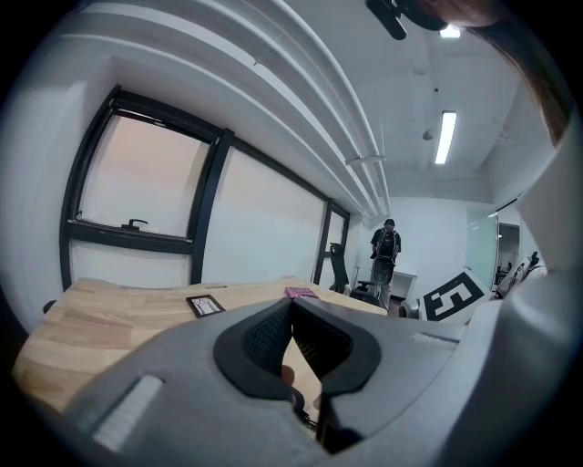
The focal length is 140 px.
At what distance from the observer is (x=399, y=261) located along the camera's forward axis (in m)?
2.782

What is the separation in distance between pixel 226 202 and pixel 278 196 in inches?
22.46

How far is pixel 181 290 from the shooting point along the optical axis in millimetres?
518

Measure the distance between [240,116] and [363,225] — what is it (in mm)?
2977

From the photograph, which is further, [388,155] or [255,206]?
[388,155]

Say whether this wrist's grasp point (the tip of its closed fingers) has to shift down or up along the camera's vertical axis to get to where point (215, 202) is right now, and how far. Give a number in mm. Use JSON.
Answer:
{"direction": "up", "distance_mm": 278}

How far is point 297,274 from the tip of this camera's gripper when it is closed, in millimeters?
1803

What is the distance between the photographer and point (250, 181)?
116.7cm

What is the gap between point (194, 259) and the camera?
0.804m

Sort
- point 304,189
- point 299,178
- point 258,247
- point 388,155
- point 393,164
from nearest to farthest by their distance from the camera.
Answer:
point 258,247 < point 299,178 < point 304,189 < point 388,155 < point 393,164

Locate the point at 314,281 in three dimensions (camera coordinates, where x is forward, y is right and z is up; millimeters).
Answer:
(2099, 367, -785)

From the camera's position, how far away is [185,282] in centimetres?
83.2

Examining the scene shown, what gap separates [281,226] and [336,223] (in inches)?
55.23

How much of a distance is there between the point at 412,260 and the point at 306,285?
10.469 ft

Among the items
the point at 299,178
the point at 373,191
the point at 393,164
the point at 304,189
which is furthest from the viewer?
the point at 393,164

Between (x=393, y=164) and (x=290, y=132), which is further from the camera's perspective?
(x=393, y=164)

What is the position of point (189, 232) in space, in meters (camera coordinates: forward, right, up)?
(0.825, -0.703, 0.000)

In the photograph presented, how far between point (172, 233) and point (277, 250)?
3.309ft

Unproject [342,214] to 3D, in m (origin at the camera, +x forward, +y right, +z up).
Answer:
(2.597, 1.009, 0.341)

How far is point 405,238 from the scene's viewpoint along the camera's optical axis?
2.791 meters

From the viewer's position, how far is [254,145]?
1.064m

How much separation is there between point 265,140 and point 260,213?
64.7 cm

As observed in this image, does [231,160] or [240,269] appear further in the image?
[240,269]

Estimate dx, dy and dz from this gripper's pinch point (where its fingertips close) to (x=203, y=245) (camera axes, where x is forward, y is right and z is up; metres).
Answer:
(0.734, -0.609, -0.040)

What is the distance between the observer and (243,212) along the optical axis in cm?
115.7

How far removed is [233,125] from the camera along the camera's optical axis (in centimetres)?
81.9

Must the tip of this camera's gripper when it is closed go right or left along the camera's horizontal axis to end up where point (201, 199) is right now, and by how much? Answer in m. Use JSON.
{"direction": "left", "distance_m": 0.611}
